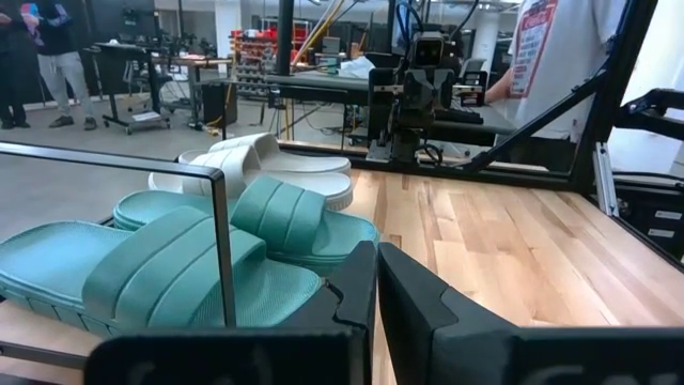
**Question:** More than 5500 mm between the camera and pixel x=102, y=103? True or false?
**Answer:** False.

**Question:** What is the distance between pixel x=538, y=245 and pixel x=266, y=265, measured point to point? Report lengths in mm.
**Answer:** 449

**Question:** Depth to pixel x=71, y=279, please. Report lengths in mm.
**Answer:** 254

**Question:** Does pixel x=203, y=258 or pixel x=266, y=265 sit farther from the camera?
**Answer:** pixel x=266, y=265

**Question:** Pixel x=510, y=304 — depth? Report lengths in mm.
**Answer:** 427

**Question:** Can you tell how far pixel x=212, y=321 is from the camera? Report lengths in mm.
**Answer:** 229

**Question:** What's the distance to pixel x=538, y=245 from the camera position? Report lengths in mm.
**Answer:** 549

